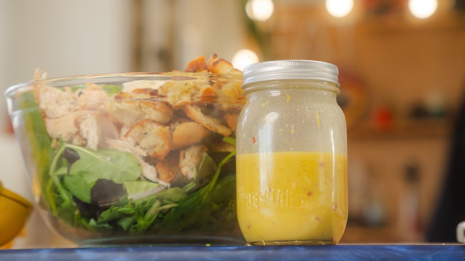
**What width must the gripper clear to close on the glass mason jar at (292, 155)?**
7.7 centimetres.

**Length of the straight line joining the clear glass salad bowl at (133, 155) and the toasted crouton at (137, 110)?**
3.6 centimetres.

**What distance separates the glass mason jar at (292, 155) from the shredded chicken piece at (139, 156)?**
12.8 centimetres.

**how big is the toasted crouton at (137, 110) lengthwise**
5.3 centimetres.

